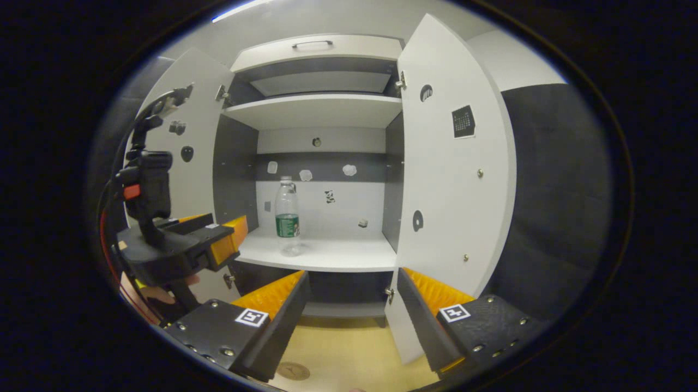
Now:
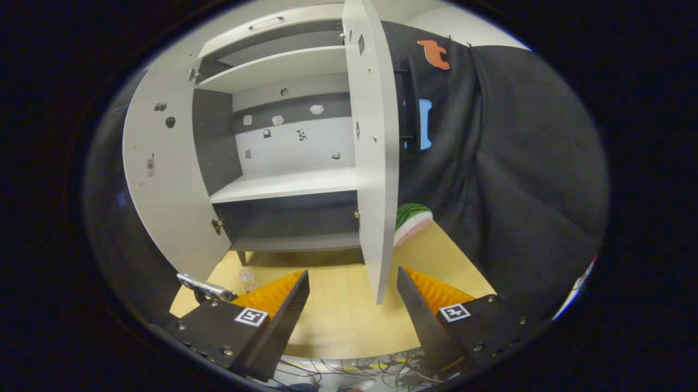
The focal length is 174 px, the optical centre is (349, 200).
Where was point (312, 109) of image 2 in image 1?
[344, 168]
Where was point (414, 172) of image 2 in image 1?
hidden
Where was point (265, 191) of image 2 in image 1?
[291, 262]
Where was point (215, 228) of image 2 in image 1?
[226, 282]
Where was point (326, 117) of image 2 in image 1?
[358, 181]
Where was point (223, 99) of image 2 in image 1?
[248, 135]
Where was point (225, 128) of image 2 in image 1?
[246, 172]
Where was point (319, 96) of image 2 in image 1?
[354, 154]
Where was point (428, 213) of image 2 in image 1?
hidden
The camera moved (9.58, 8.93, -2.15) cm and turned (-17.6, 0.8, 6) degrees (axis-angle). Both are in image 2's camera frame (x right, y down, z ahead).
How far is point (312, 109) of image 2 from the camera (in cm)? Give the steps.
Match in image 1: (344, 168)
Lens distortion: too large to triangulate
Depth by eye: about 57.2 cm
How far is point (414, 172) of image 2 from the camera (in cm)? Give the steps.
Match in image 1: hidden, so can't triangulate
Depth by eye: about 79.1 cm
